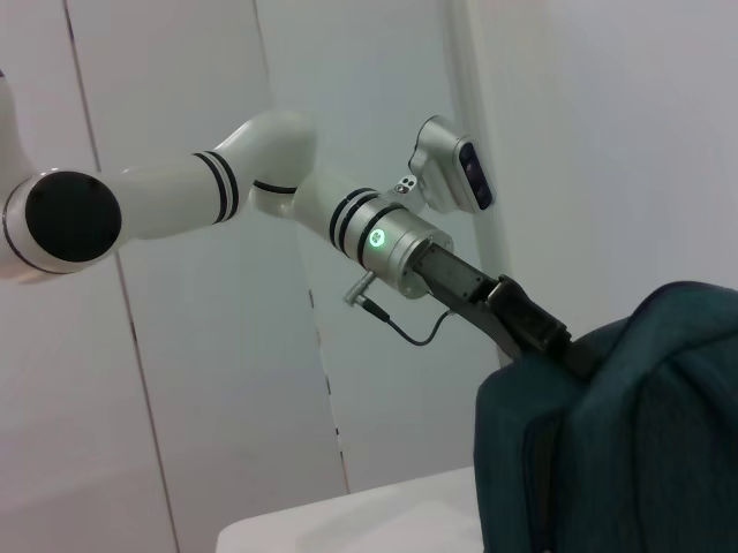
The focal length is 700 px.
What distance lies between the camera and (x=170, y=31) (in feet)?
4.91

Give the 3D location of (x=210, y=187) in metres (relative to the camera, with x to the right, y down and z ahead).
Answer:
(-0.136, -0.075, 0.573)

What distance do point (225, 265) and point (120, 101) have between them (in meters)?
0.41

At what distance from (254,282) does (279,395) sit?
0.840 feet

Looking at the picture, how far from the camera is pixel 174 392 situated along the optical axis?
4.972 ft

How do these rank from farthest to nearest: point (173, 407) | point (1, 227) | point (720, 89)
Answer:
point (173, 407) → point (720, 89) → point (1, 227)

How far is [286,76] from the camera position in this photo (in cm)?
148.2

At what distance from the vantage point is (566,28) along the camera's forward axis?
3.240ft

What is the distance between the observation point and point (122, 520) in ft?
4.95

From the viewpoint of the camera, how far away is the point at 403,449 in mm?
1530

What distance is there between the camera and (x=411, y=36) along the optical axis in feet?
4.73

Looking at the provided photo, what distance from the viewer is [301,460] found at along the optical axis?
1549 mm

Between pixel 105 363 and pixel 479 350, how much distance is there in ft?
2.61

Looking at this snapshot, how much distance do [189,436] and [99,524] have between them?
0.26 metres

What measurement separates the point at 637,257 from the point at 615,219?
6.6 centimetres

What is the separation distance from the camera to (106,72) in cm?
149.6

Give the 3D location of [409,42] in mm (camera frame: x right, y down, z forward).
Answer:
(68, -487, 1443)

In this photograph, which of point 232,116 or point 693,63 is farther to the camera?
point 232,116

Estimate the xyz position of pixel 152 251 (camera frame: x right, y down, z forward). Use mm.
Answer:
(-484, -58, 1514)

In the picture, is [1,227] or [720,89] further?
[720,89]

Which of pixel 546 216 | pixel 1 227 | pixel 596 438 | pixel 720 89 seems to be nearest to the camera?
pixel 596 438

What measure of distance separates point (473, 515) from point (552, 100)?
66.9 cm

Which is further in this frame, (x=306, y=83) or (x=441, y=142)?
(x=306, y=83)
